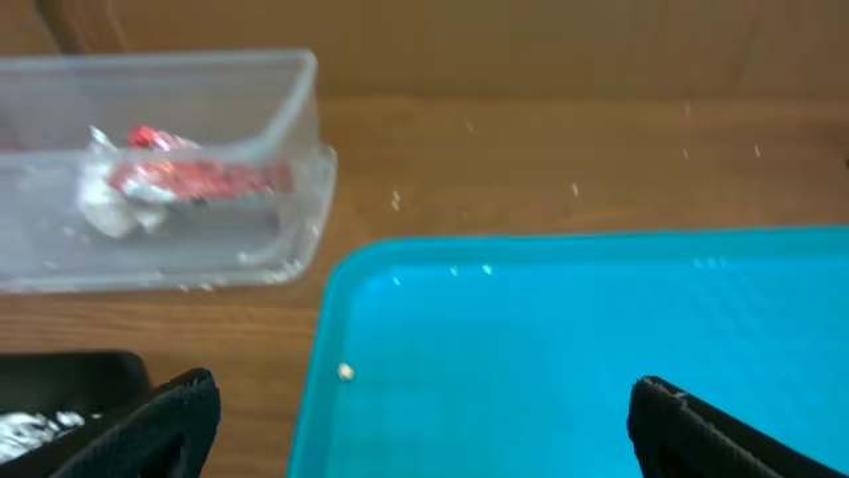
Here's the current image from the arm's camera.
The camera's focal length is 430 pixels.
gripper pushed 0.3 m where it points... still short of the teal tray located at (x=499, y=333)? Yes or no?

no

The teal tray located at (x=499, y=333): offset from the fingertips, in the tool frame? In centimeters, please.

right by 4.5, down by 9.5, forward by 14.1

